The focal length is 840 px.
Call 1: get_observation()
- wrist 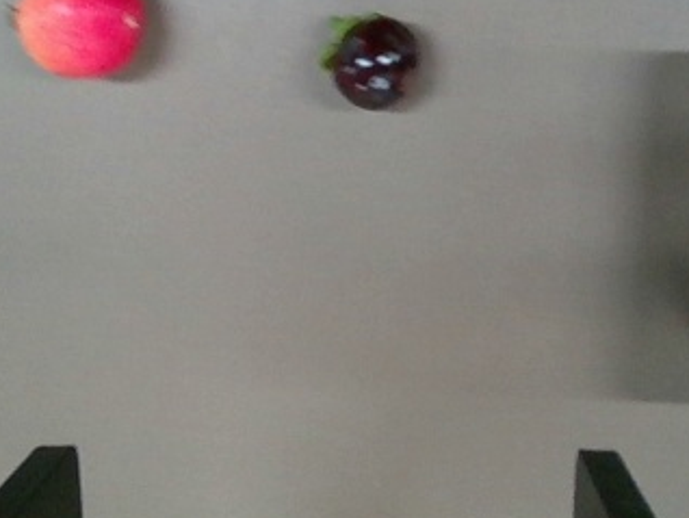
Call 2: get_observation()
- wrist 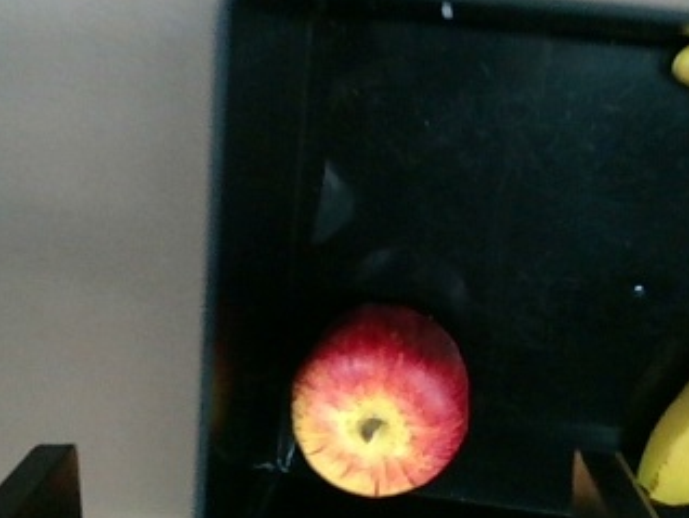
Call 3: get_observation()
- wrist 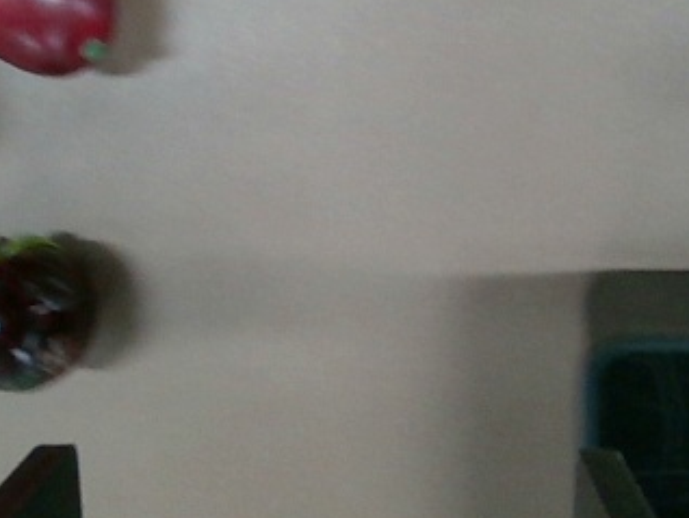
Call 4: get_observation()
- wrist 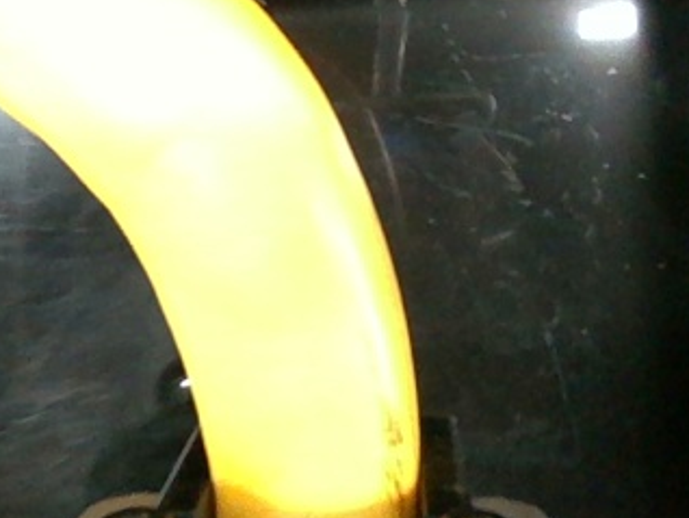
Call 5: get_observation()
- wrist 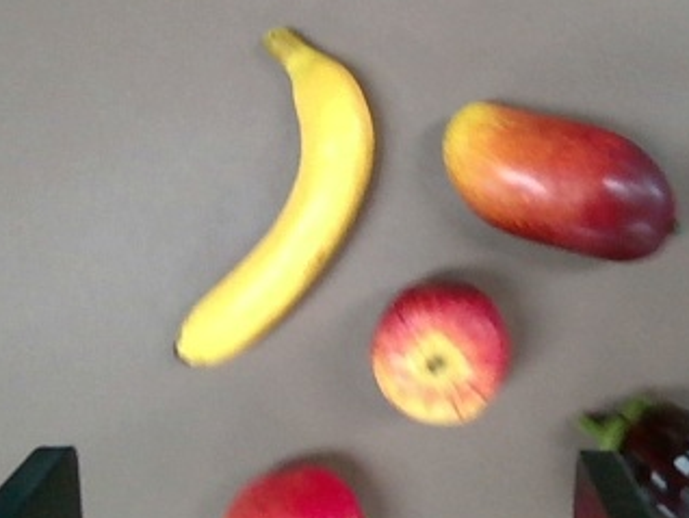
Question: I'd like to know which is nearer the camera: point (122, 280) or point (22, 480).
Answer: Point (22, 480)

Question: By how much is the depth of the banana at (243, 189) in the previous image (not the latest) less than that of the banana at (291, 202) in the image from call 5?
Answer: 13 inches

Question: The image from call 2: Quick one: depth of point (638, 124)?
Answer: Approximately 13 inches

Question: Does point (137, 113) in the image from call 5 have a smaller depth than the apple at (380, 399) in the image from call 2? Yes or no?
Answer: No

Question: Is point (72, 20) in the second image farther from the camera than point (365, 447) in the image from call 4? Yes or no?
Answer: Yes

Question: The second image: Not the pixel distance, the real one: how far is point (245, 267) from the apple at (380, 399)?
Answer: Approximately 3 inches

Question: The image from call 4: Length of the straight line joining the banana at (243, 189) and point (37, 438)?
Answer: Approximately 6 inches

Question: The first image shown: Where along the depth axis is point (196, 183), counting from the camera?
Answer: Approximately 24 inches

